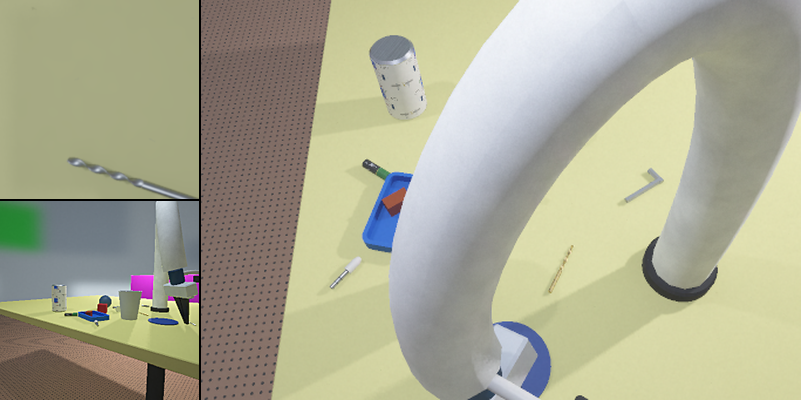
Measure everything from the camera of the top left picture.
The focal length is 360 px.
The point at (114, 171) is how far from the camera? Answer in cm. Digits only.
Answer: 13.9
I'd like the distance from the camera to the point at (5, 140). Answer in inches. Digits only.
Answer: 5.8
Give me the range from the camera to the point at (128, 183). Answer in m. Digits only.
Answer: 0.138
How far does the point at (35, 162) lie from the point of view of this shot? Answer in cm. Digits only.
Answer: 14.4
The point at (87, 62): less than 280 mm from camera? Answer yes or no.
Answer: yes
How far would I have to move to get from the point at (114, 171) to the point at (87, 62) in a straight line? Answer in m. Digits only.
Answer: 0.044
